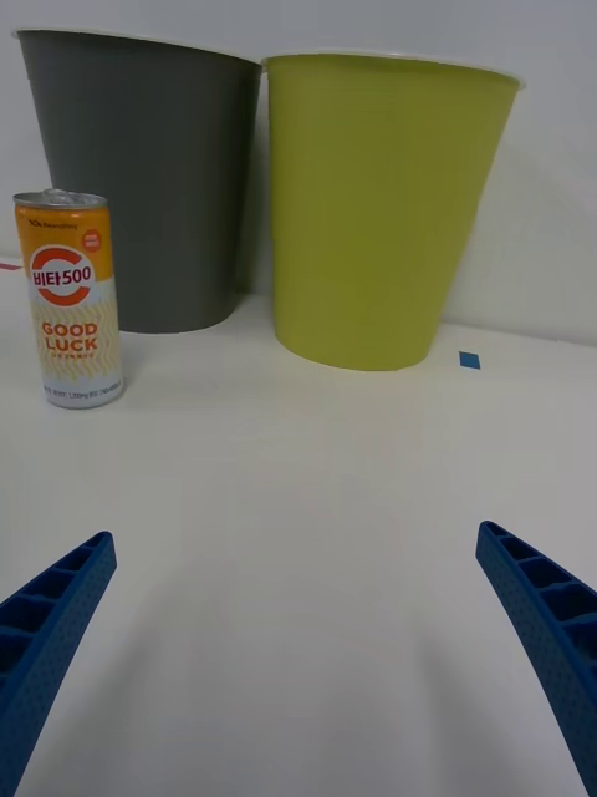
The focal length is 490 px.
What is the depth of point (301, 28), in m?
0.461
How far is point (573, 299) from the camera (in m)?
0.536
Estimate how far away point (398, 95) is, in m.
0.314
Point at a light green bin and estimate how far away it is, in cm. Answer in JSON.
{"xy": [376, 192], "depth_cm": 35.2}
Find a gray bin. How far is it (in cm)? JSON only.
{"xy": [171, 151], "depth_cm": 38.1}
